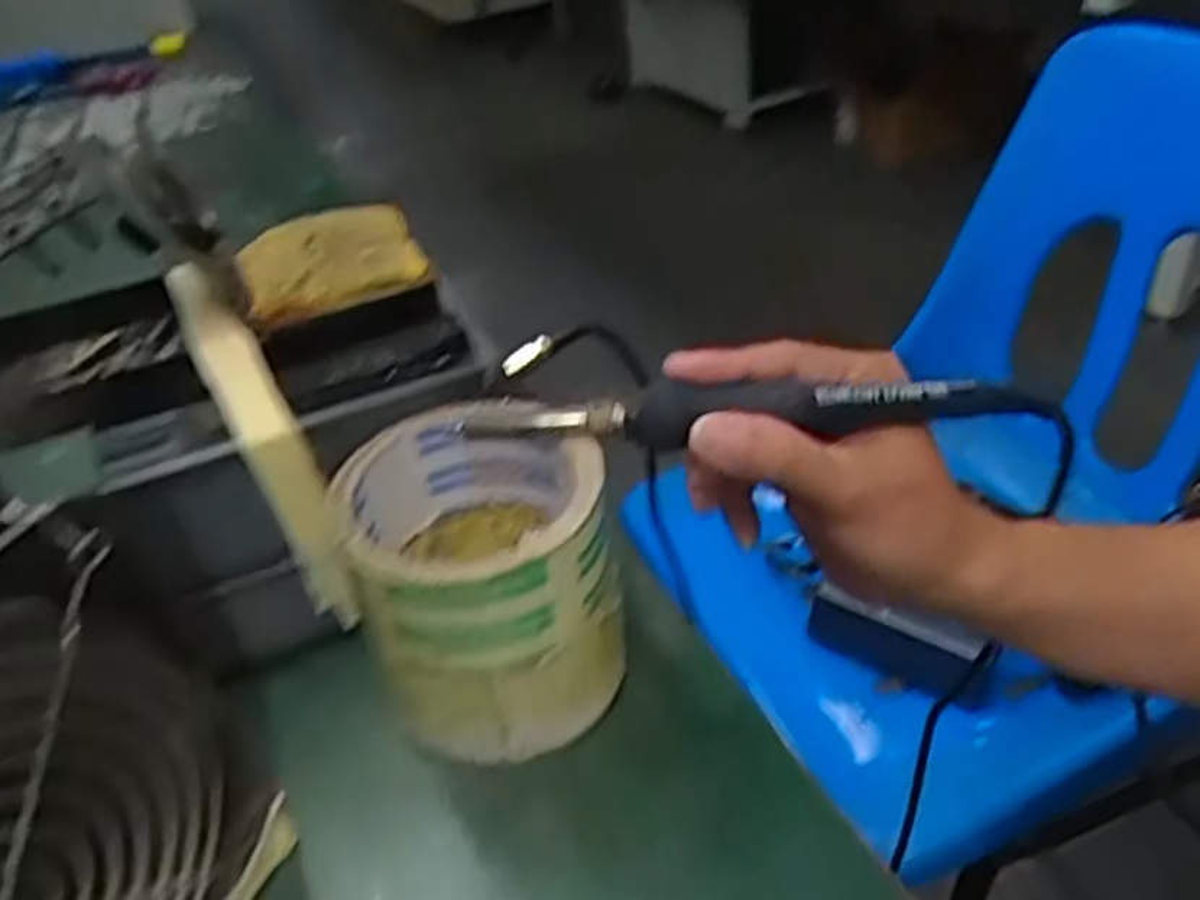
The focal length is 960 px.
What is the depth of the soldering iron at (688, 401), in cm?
32.1
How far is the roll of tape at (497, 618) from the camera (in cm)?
33.1
